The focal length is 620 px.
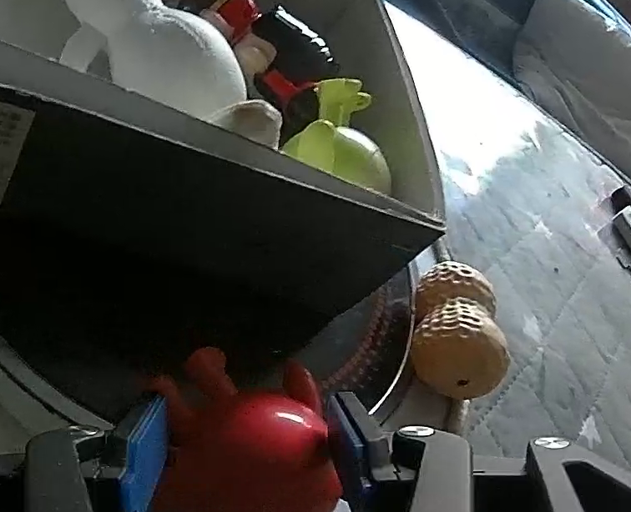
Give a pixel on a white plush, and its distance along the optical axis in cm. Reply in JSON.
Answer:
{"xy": [155, 37], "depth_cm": 21.6}

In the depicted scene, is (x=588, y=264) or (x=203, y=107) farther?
(x=588, y=264)

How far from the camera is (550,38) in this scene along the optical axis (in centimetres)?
178.0

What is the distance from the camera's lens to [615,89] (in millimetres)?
1815

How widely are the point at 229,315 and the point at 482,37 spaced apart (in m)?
1.790

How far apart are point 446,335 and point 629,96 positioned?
193.9cm

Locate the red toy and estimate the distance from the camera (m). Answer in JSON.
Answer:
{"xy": [246, 470], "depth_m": 0.141}

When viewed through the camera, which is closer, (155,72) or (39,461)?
(39,461)

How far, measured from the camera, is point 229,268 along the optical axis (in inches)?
8.68

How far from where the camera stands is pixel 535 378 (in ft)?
1.070

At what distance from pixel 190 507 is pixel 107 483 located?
0.172 ft

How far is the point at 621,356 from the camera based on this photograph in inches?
16.24

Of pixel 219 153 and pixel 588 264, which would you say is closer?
pixel 219 153

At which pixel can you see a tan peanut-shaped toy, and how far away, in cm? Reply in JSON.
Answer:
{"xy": [458, 337], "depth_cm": 25.5}

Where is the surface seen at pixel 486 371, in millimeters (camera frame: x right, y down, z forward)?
(75, 50, 260)

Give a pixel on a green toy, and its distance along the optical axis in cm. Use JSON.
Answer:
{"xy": [338, 145], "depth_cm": 23.0}

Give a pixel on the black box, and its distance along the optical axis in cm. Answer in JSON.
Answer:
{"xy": [162, 203], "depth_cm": 18.5}

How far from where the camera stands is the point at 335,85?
23.3 cm

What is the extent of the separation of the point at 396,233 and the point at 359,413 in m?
0.091

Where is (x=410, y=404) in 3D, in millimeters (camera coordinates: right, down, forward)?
(42, 65, 264)

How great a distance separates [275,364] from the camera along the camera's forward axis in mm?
233

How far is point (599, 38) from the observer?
1.750 metres
